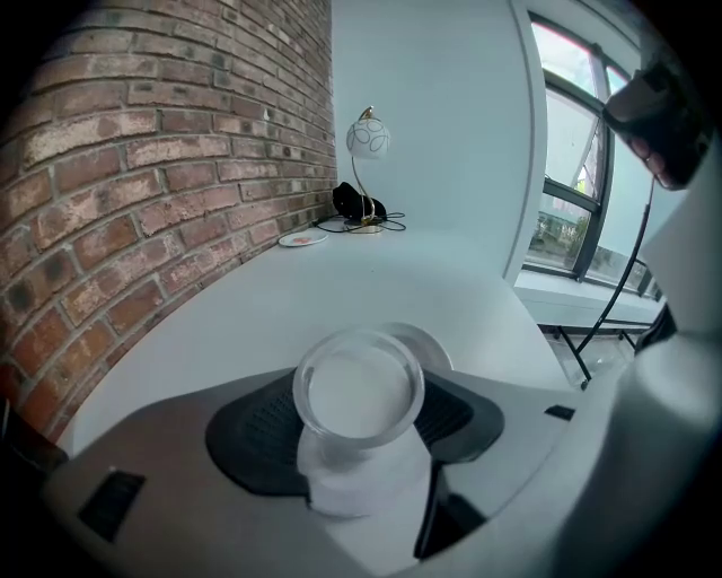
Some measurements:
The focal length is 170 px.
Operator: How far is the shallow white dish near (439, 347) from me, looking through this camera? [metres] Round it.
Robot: 0.16 metres
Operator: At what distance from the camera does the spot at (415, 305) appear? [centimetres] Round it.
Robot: 24 centimetres
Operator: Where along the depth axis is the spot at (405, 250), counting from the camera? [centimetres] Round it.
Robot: 43 centimetres
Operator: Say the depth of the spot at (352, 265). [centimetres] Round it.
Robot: 35 centimetres
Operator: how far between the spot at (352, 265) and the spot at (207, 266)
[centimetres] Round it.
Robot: 32 centimetres
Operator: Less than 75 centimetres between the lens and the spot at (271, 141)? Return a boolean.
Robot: true
